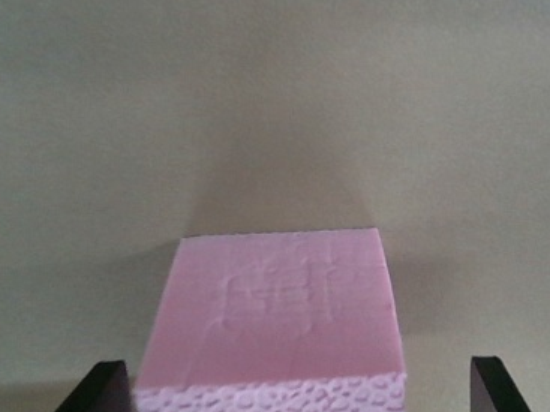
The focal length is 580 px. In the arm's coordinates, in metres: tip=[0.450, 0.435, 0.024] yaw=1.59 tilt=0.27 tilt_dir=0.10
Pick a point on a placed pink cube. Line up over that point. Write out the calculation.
Placed pink cube: pixel (269, 372)
Where the gripper would land: (301, 369)
Gap right in the image ≈ -0.004 m
Gap up in the image ≈ 0.029 m
Image right, in the arm's axes = (cos(yaw), sin(yaw)) = (cos(1.59), sin(1.59)) = (-0.019, 1.000)
Image up, in the arm's axes = (-sin(yaw), cos(yaw)) = (-1.000, -0.019)
Move = gap right × image right + gap up × image up = -0.004 × (-0.019, 1.000) + 0.029 × (-1.000, -0.019) = (-0.029, -0.005) m
New position = tip + move = (0.450, 0.435) + (-0.029, -0.005) = (0.421, 0.430) m
Length of the move = √((-0.029)² + (-0.005)²) = 0.029 m
Lined up already (within 0.02 m)? 0.029 ≥ 0.02, so no
